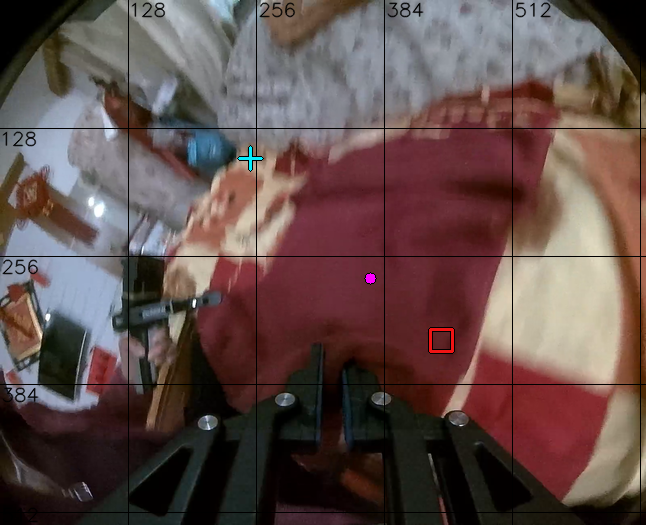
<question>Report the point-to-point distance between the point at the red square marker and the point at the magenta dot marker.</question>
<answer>10.4cm</answer>
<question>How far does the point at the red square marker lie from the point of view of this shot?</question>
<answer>17.5cm</answer>
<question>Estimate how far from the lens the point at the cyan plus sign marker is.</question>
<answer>72.9cm</answer>
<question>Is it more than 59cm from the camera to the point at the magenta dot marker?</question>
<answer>no</answer>
